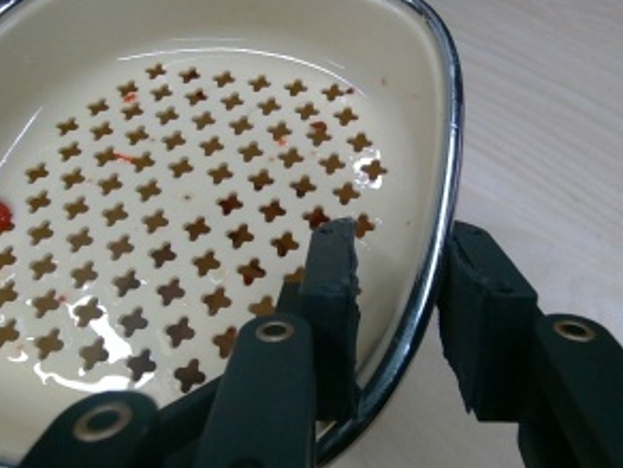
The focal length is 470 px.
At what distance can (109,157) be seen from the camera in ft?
0.46

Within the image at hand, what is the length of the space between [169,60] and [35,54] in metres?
0.04

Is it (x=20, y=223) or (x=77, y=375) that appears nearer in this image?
(x=77, y=375)

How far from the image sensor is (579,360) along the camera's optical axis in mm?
57

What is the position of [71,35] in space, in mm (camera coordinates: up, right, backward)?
(60, -72, -146)

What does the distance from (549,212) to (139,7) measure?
0.20 m

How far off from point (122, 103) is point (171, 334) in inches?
3.16

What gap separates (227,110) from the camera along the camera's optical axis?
0.467ft

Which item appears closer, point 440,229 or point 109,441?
point 109,441

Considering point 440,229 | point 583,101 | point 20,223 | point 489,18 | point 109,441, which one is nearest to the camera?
point 109,441

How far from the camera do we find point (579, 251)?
21.9 centimetres

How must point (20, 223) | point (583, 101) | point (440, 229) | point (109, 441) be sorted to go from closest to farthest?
point (109, 441)
point (440, 229)
point (20, 223)
point (583, 101)

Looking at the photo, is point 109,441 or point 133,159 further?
point 133,159

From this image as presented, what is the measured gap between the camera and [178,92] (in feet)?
0.49

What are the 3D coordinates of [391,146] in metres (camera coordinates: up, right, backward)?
(0.024, 0.022, -0.123)

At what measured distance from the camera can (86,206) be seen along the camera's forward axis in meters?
0.13

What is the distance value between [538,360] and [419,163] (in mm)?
60

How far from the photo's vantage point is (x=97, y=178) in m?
0.13

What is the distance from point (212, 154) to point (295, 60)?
45 millimetres

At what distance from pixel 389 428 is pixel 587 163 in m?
0.18

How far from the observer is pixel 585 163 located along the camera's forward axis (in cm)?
24.3

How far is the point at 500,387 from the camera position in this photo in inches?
2.78

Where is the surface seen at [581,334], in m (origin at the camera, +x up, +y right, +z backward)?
(-0.014, 0.039, -0.063)
